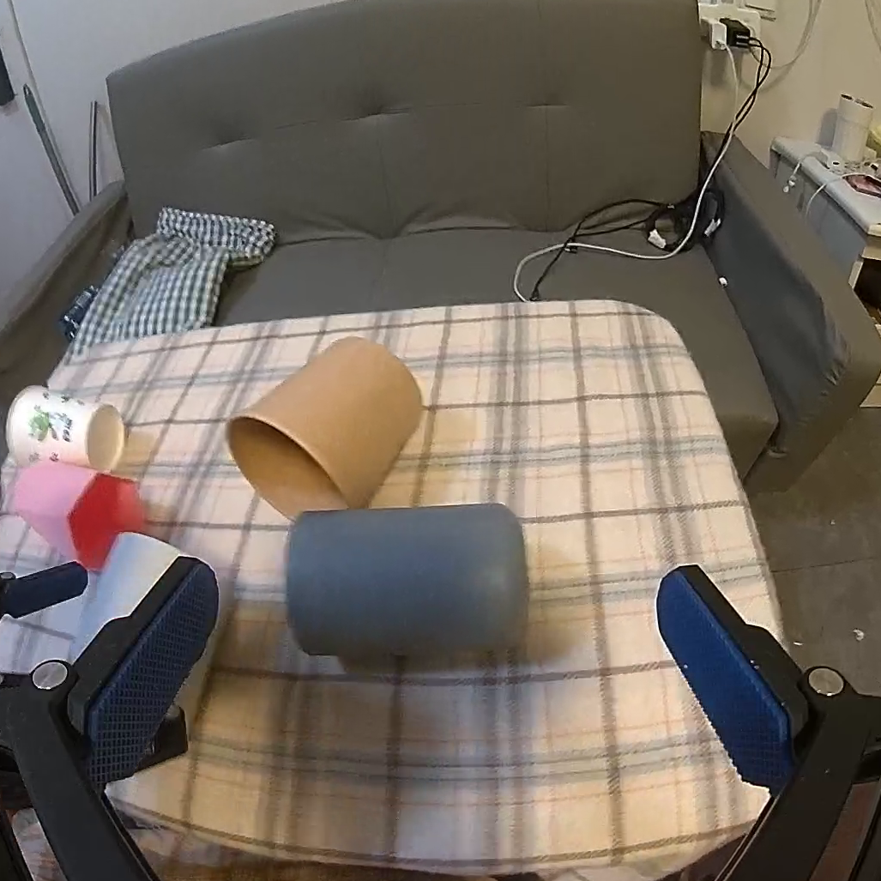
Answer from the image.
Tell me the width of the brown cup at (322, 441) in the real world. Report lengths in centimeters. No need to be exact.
Approx. 8 cm
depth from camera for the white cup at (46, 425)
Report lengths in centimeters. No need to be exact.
Approx. 31 cm
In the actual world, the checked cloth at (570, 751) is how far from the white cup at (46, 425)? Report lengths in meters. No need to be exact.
Approx. 0.39 m
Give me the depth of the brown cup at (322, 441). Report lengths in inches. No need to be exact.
Approx. 10 in
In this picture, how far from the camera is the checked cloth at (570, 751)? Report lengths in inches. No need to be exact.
Approx. 8 in
